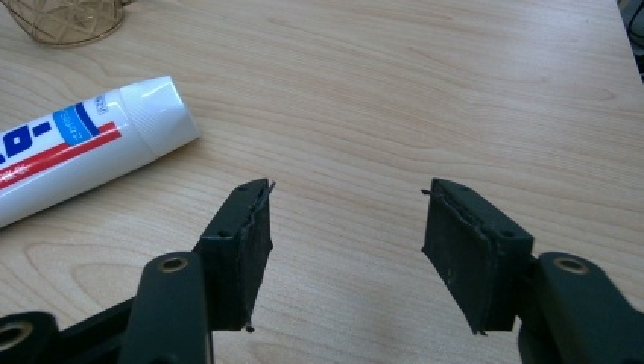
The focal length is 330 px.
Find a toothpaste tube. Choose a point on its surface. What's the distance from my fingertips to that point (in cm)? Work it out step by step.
Where the fingertips would meet: at (347, 201), depth ≈ 11.2 cm
Toothpaste tube: at (88, 143), depth ≈ 15.0 cm
Forward = object depth - fingertip depth = 15.0 - 11.2 = 3.8 cm
Right of the fingertips ≈ -11.5 cm
Down from the fingertips ≈ -2.4 cm
Distance = √(forward² + right² + down²) = √(3.8² + (-11.5)² + (-2.4)²) = 12.3 cm
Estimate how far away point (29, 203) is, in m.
0.150
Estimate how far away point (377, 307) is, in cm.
13.9
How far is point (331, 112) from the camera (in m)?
0.207
